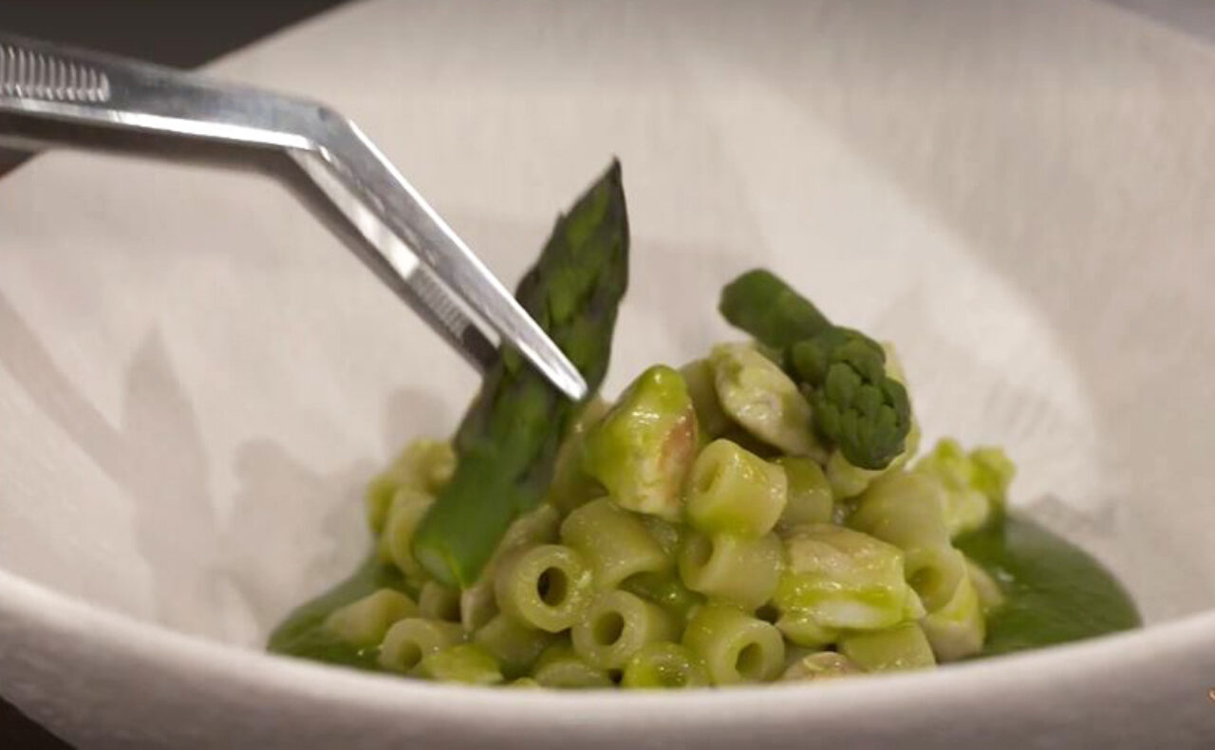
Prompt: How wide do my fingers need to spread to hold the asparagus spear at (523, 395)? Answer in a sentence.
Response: I'd say 0.5 inches.

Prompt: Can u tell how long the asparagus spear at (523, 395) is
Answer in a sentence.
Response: I'd put the asparagus spear at (523, 395) at 2.2 inches.

